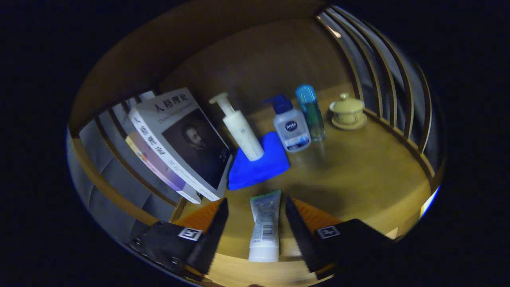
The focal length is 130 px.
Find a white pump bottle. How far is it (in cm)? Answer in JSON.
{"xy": [241, 128], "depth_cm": 24.8}
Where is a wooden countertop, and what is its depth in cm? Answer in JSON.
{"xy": [358, 179], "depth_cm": 15.4}
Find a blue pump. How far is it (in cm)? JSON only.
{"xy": [292, 128], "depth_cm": 22.8}
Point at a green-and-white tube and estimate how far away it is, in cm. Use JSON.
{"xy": [264, 227], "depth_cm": 14.9}
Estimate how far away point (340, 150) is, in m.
0.22
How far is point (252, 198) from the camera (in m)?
0.21
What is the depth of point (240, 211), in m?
0.21
